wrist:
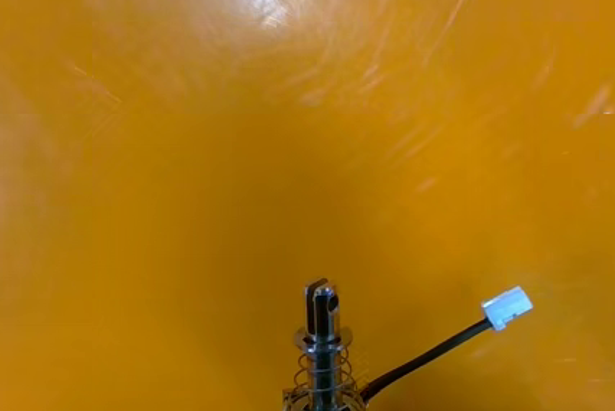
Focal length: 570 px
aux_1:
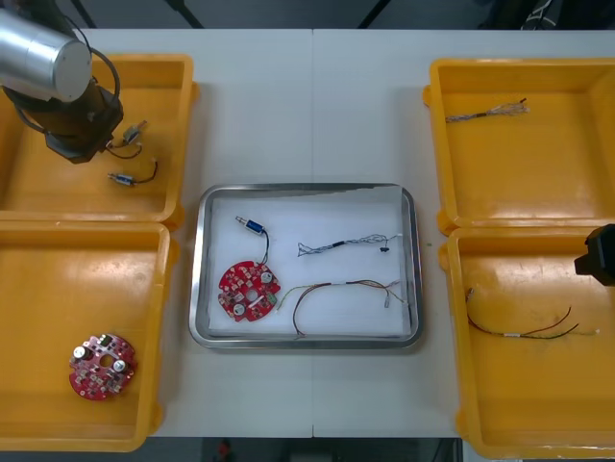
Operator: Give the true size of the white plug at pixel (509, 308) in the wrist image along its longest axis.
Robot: I'd put the white plug at pixel (509, 308) in the wrist image at 0.4 inches.
